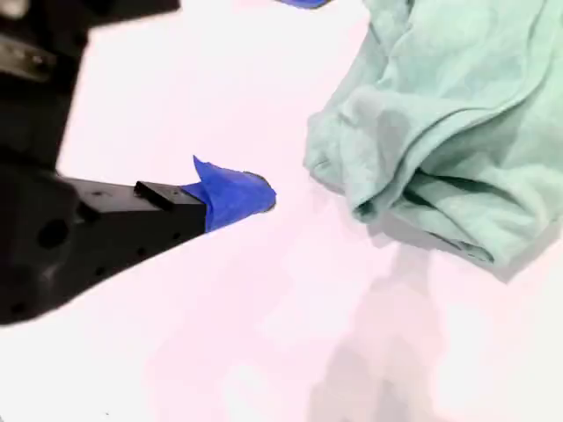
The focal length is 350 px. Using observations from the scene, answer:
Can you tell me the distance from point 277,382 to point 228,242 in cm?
8.9

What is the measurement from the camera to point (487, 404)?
13.0cm

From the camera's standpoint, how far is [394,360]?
15.3 cm

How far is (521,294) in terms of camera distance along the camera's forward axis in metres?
0.13

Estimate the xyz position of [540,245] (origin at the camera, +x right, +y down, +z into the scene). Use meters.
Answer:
(0.096, 0.011, 0.128)

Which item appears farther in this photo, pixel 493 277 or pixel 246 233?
pixel 246 233

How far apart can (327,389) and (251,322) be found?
5.8 centimetres

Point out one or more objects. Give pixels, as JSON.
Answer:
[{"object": "tshirt", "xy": [449, 115]}]

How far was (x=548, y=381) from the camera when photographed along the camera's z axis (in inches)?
4.75

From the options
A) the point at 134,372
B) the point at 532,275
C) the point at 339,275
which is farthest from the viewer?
the point at 134,372

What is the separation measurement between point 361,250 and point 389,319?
0.114 ft

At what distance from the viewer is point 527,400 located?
12.3 cm

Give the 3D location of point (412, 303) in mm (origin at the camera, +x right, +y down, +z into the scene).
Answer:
(56, 39, 152)

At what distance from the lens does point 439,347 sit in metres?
0.14

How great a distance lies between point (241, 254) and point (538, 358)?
0.15 m

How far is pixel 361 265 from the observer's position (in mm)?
170

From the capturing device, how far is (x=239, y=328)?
20.8 centimetres

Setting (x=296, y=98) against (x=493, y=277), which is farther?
(x=296, y=98)
